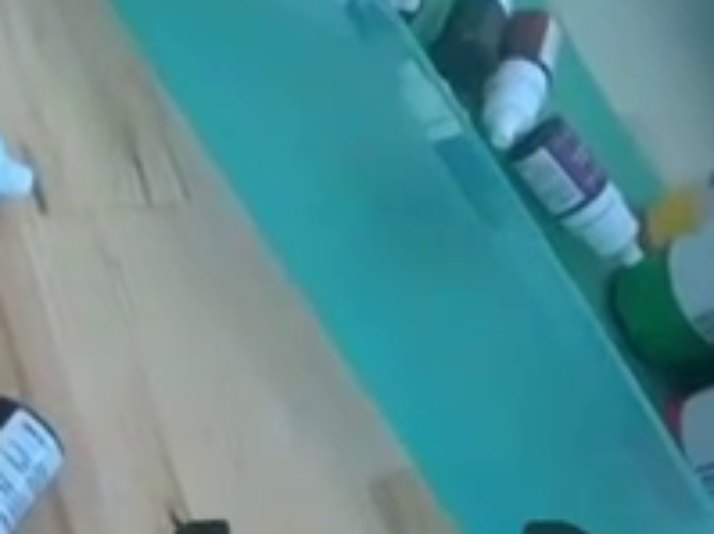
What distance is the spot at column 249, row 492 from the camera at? 239 mm.
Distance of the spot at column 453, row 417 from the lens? 258 mm.
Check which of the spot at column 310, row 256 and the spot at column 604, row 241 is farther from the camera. The spot at column 604, row 241.
